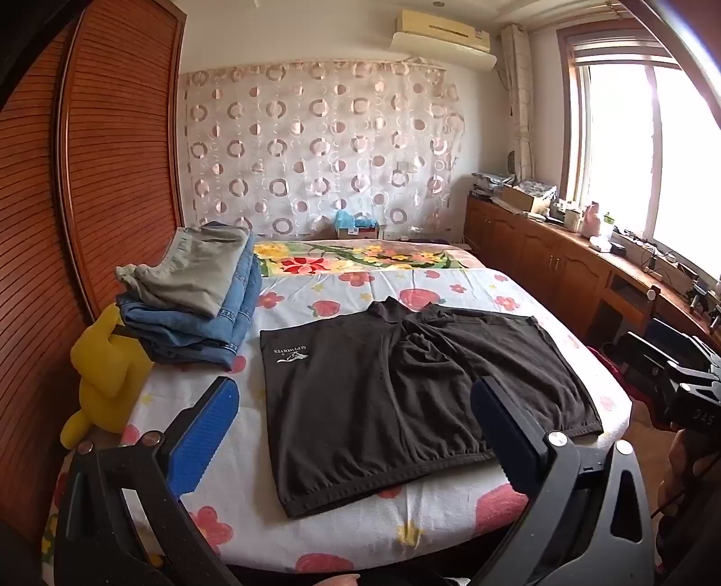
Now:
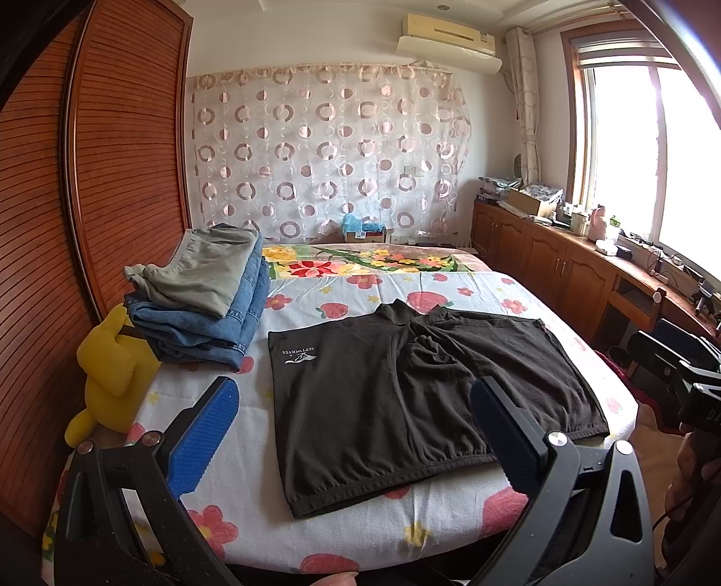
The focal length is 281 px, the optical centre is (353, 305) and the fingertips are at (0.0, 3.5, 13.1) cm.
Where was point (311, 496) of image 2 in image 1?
[305, 497]
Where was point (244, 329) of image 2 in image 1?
[236, 329]
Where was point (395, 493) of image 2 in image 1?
[388, 493]
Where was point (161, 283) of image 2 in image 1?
[152, 284]
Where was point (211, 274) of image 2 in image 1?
[202, 273]
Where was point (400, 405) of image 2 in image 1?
[393, 404]
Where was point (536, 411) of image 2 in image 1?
[529, 410]
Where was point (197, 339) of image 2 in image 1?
[189, 339]
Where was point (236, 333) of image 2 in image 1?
[228, 333]
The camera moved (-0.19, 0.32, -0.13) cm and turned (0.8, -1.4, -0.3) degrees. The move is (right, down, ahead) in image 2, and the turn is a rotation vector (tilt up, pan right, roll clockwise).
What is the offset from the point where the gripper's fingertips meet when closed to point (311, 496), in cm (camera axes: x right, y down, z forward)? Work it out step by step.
Match in image 1: (305, 497)
Lens distortion: too large to triangulate
Depth by eye ~ 17.7 cm
Right of the camera ~ -3.2 cm
Down from the camera ~ 14.7 cm
Offset = (right, down, depth) - fingertips = (-3.2, 14.7, 17.7) - (0.0, 3.5, 13.1) = (-3.2, 11.2, 4.6) cm
Between the fingers? no
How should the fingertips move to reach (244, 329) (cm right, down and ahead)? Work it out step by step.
Match in image 1: (236, 329)
Lens distortion: small
Without the rotation = (236, 329) rotated by (-0.8, 1.4, 0.3) degrees = (244, 332)
Shift in y = 332 - 329 = 3 px, too small to triangulate
Depth by eye ~ 33.4 cm
Right of the camera ~ -13.7 cm
Down from the camera ~ 3.0 cm
Offset = (right, down, depth) - fingertips = (-13.7, 3.0, 33.4) - (0.0, 3.5, 13.1) = (-13.7, -0.5, 20.3) cm
Between the fingers? no
